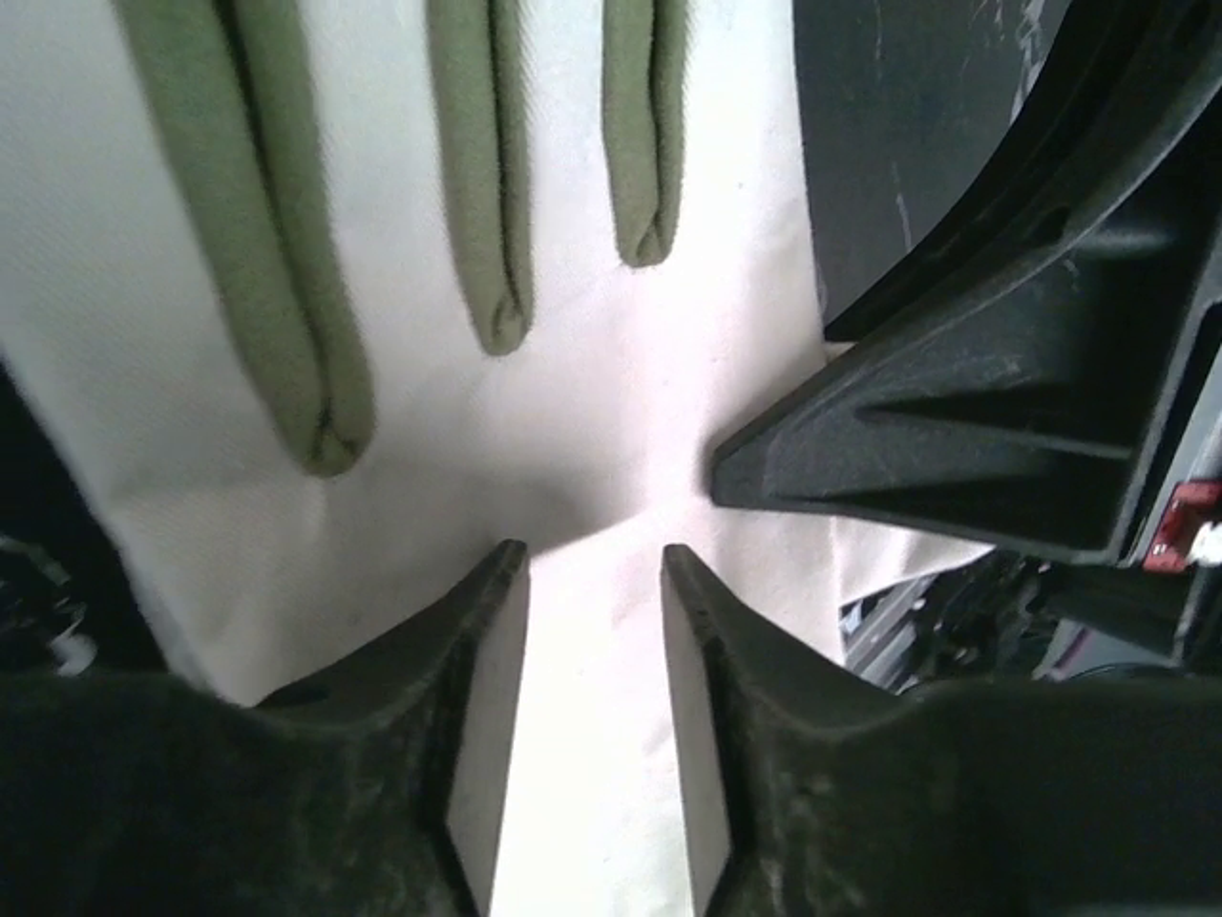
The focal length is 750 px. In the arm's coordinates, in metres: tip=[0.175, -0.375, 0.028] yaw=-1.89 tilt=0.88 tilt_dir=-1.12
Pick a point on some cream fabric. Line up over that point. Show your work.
Cream fabric: pixel (566, 444)
Spot straight below the gripper: (563, 544)
Offset right in the image ≈ 0.000 m
Offset up in the image ≈ 0.022 m
Image right, in the arm's axes = (cos(yaw), sin(yaw)) = (cos(-1.89), sin(-1.89)) = (-0.314, -0.949)
Image up, in the arm's axes = (-sin(yaw), cos(yaw)) = (0.949, -0.314)
Move = offset right * image right + offset up * image up = 0.000 * (-0.314, -0.949) + 0.022 * (0.949, -0.314) = (0.021, -0.007) m
Goal = tip + move = (0.175, -0.375) + (0.021, -0.007) = (0.196, -0.382) m
Length of the move = sqrt(0.021^2 + (-0.007)^2) = 0.022 m
Already lined up (within 0.02 m)? 0.022 >= 0.02, so no
